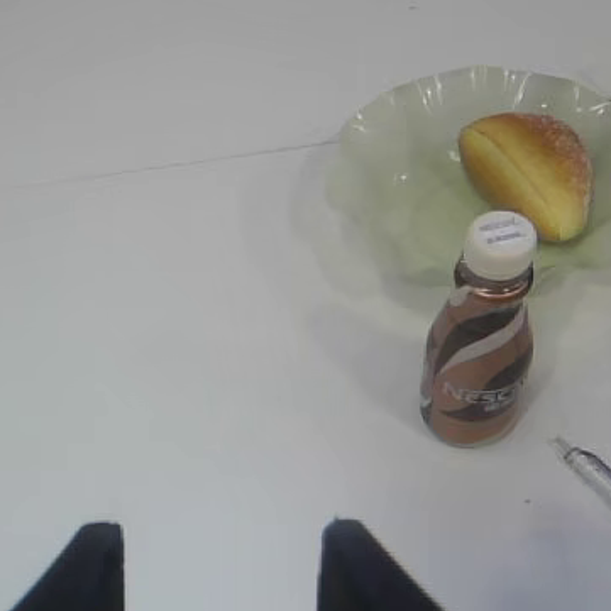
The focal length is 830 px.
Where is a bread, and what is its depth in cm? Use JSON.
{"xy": [527, 151], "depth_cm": 56.7}
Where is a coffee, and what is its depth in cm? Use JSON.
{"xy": [478, 335], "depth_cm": 43.0}
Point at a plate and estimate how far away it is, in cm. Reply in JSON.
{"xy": [381, 171], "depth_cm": 62.8}
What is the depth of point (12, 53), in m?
0.827
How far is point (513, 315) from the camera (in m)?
0.419
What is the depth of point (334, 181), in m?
0.600
